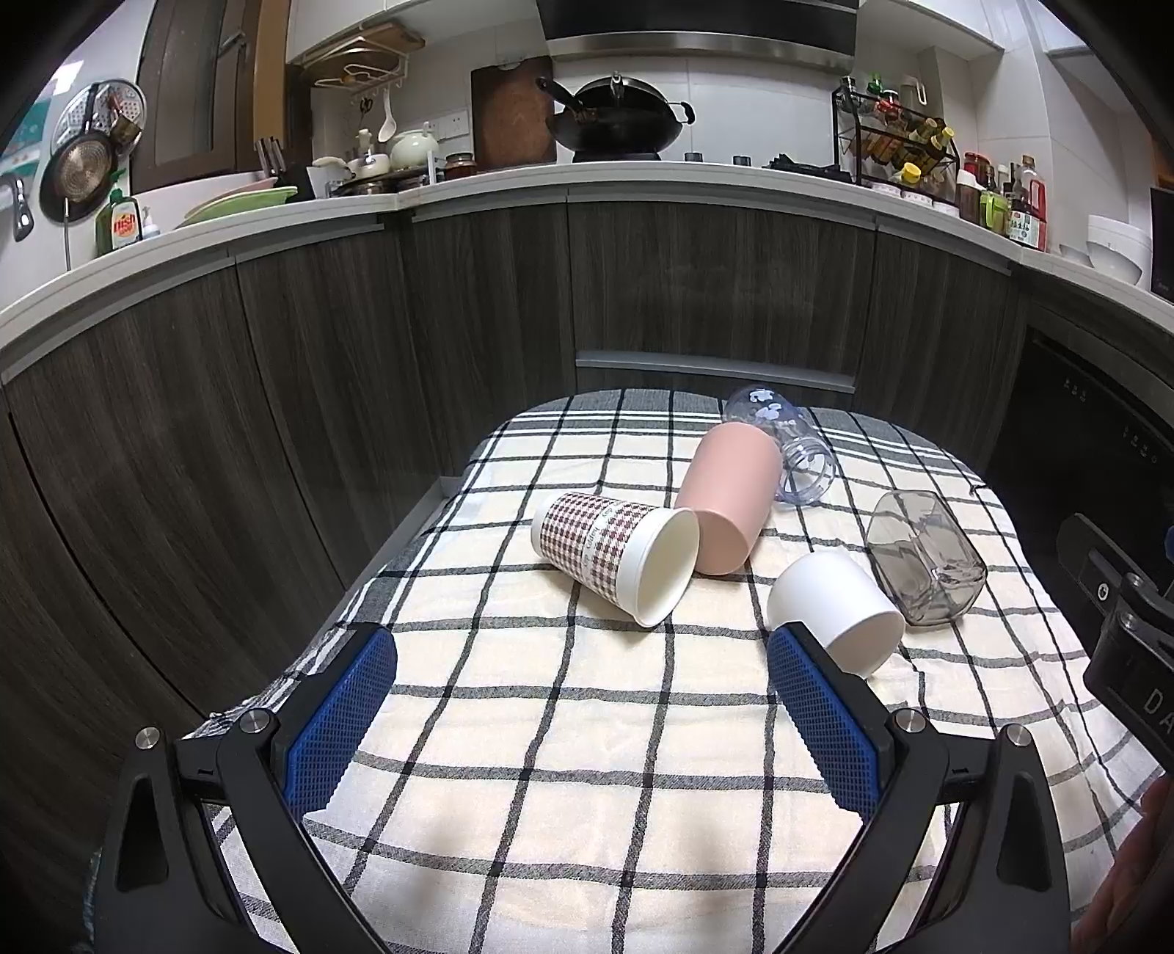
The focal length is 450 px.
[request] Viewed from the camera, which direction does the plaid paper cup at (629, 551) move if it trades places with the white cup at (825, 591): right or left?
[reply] Right.
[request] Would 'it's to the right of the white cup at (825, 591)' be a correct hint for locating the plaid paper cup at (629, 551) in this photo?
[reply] No.
